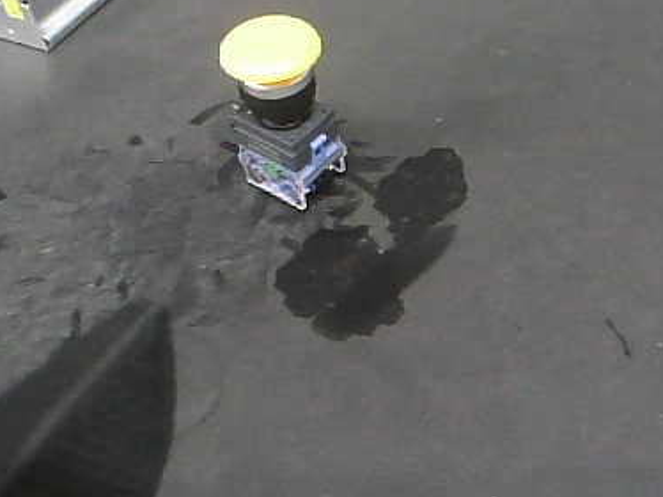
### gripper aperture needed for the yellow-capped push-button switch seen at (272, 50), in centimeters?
3.8 centimeters.

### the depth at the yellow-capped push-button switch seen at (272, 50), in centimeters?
33.4 centimeters.

